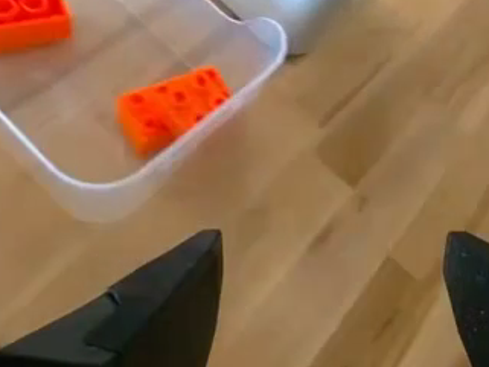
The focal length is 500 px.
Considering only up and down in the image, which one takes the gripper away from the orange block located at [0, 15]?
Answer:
down
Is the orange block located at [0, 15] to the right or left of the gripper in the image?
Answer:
left
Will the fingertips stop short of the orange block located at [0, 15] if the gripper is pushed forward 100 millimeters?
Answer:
yes
